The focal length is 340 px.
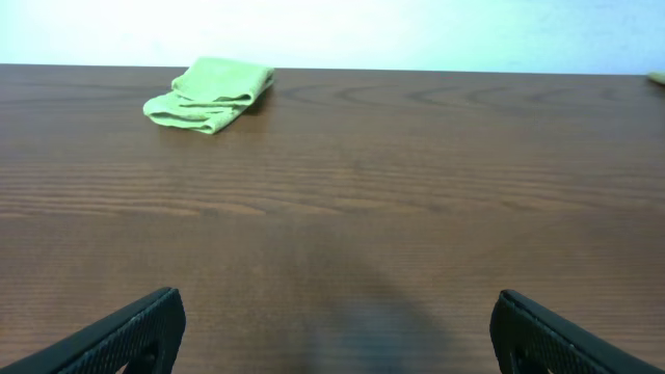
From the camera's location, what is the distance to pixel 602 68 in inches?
25.31

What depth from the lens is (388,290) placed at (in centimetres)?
26.9

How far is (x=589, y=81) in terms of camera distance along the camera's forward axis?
2.008ft

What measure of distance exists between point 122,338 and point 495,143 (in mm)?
456

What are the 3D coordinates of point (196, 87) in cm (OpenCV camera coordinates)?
(-18.5, -13.3, 45.0)

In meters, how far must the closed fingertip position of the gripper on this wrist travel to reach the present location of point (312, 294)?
0.175

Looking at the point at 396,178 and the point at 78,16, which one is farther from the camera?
the point at 78,16

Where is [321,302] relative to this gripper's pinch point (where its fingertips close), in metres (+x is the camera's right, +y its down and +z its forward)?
(-0.009, 0.055, 0.163)

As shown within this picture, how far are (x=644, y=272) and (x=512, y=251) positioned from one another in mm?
112

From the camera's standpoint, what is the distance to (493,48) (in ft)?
1.998

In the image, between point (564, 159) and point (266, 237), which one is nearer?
point (266, 237)

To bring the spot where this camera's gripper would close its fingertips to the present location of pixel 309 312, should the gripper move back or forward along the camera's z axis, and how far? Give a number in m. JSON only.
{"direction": "forward", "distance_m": 0.157}

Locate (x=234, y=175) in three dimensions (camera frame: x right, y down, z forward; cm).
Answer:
(-11.0, -1.3, 36.7)

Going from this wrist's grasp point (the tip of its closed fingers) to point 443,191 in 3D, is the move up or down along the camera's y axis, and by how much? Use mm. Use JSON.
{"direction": "up", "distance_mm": 29}

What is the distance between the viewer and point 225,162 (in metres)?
0.382

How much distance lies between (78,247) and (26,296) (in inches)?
1.88

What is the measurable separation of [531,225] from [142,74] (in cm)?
59.3

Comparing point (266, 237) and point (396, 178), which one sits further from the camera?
point (396, 178)

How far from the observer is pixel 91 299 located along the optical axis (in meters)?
0.250

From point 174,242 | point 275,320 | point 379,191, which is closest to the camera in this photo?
point 275,320

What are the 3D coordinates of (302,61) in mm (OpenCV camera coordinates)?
(-58, -225, 605)

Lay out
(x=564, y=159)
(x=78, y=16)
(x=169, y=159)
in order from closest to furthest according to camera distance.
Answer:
(x=169, y=159), (x=564, y=159), (x=78, y=16)

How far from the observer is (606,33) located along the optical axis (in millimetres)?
605

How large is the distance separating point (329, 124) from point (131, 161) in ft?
0.793

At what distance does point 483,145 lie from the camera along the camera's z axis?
17.06 inches

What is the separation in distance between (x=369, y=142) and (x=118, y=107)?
0.348 metres

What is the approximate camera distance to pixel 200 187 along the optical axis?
1.143ft
